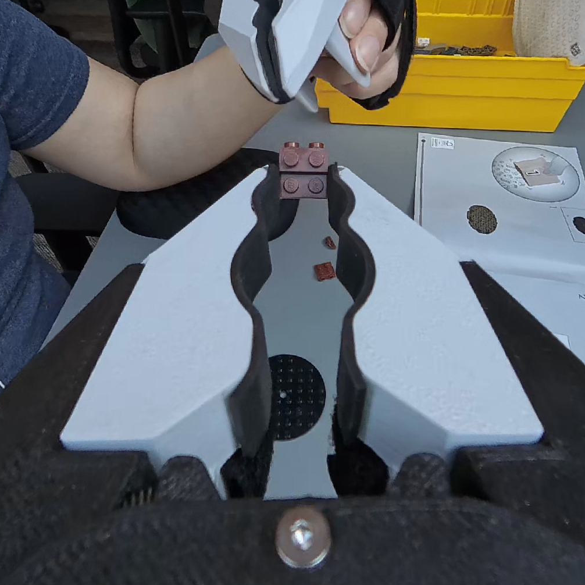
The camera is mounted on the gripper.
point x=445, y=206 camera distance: 452 millimetres
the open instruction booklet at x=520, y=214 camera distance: 441 millimetres
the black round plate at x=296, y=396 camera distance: 371 millimetres
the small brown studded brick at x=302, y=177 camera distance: 148 millimetres
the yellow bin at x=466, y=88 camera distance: 469 millimetres
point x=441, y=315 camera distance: 83 millimetres
